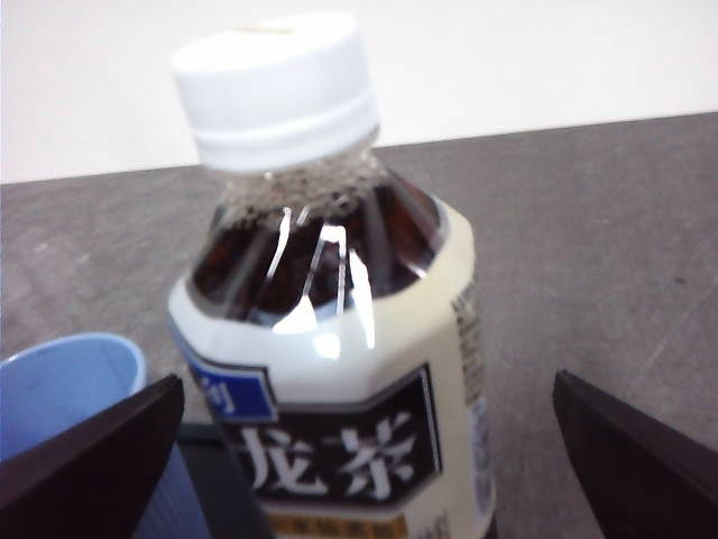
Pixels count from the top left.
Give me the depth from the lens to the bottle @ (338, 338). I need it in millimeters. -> 84
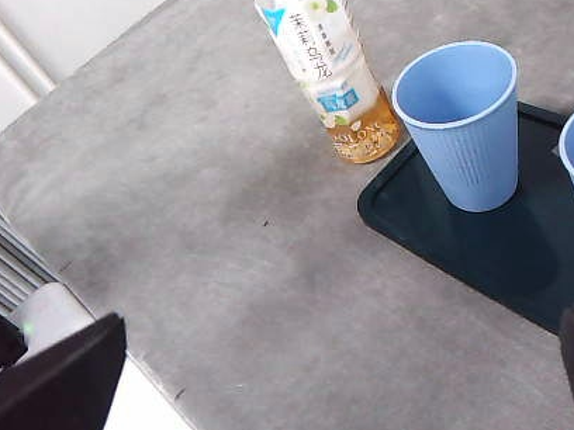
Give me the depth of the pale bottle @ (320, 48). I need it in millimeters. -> 450
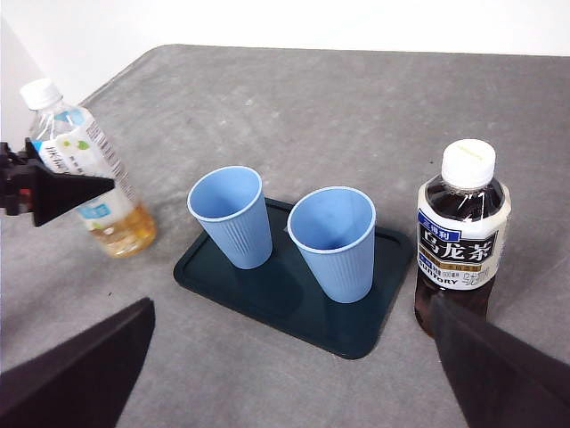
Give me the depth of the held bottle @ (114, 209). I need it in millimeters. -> 468
